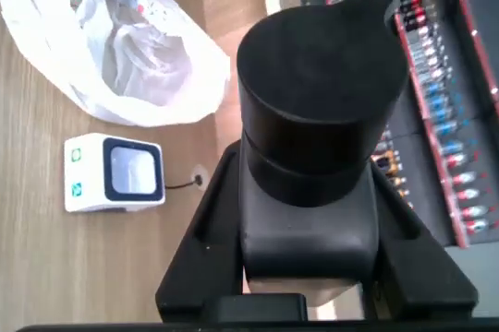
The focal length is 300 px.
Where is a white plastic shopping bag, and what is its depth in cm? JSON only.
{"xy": [124, 53], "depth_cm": 51.7}
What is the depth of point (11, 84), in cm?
35.5
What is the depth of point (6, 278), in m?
0.32
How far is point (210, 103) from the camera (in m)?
0.52
